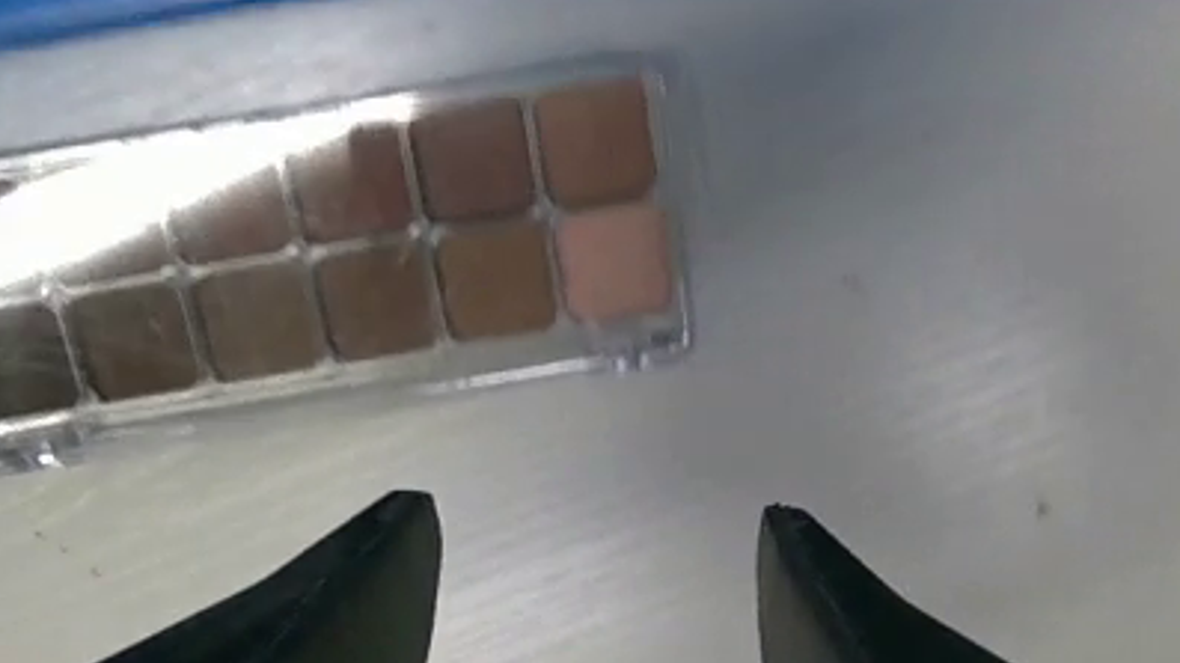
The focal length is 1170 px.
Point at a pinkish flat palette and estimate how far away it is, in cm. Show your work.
Position in the image: (295, 266)
Opposite edges: (265, 116), (312, 395)
Span in pixels = √((312 − 265)² + (395 − 116)²) = 283 px
True span ≈ 4.8 cm
Depth = focal length × true span / span in pixels = 1170 × 4.8 / 283 = 19.8 cm
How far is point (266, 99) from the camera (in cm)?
19.3
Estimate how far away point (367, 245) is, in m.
0.200
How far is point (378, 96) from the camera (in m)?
0.194
